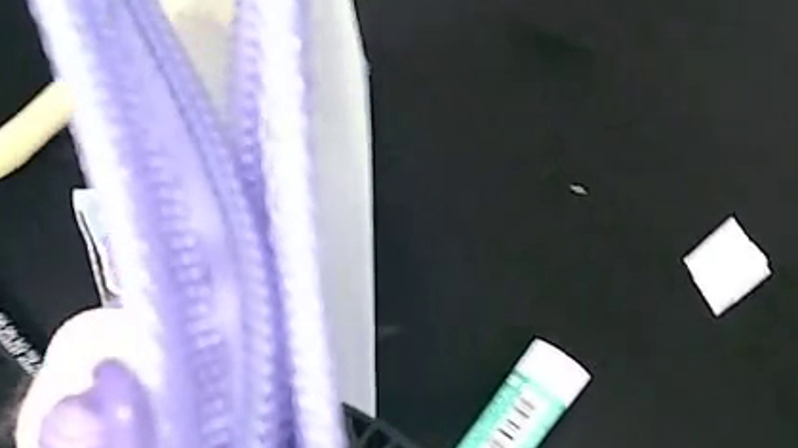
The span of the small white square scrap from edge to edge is 0.024 metres.
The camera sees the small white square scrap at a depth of 0.290 metres.
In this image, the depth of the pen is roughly 0.263 metres.
